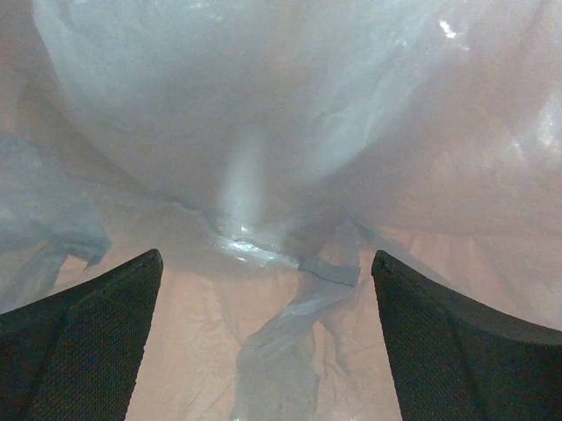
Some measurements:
Operator: Depth of pixel (84,366) from the viewer?
Robot: 9.1 cm
Operator: How far does the camera sit from pixel (480,320)?
Robot: 7.9 cm
Operator: What distance separates pixel (492,366) from the camera?
Robot: 6.5 cm
Operator: How far from the camera would you say pixel (493,353) is?
Robot: 6.4 cm
Operator: So how far away from us is pixel (473,370) in this picture?
Robot: 7.1 cm
Operator: farther from camera: pixel (411,350) or pixel (464,337)?
Robot: pixel (411,350)
Operator: If you stretched a string from pixel (464,337) straight to pixel (493,353), how long would it be?
Robot: 1.1 cm
